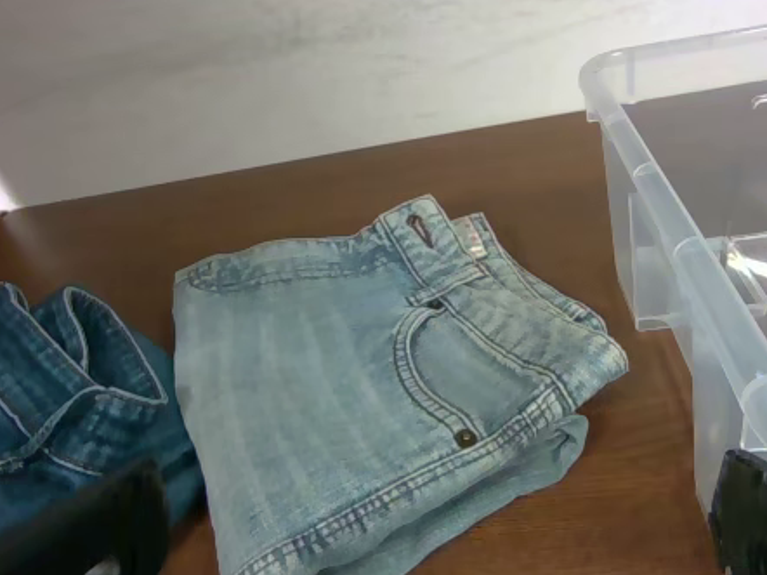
Prompt: Is the pale denim at column 387, row 367 to the gripper's left or to its right?
Response: left

Prompt: Under 17 cm from my fingertips to the blue garment at column 33, row 402?
Response: nope

Prompt: Report the distance the pale denim at column 387, row 367 lies ahead of the fingertips along the gripper's heading. Answer in centimeters.
Response: 18.2

